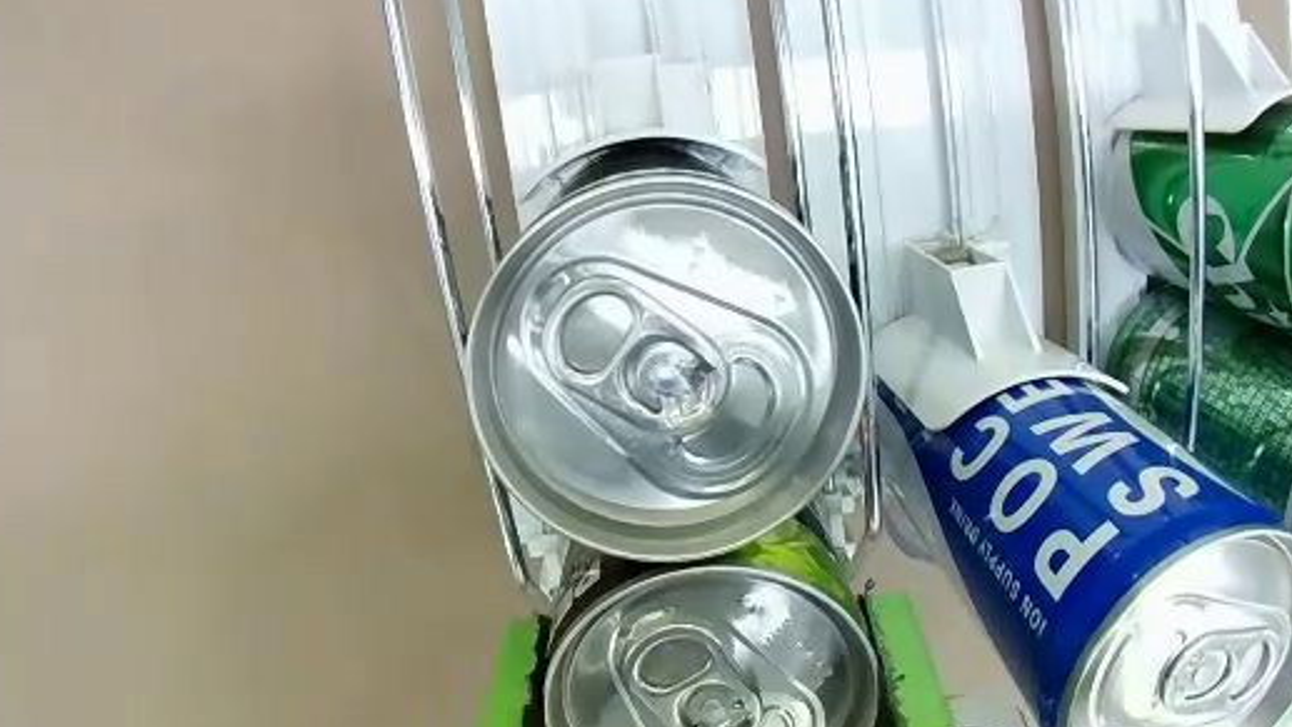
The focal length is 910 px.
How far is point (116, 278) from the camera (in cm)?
23.3
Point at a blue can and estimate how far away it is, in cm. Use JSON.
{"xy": [1148, 600], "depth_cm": 10.9}
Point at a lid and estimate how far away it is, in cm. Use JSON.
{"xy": [670, 363], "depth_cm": 11.4}
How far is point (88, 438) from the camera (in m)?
0.248
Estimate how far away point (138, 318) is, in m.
0.237
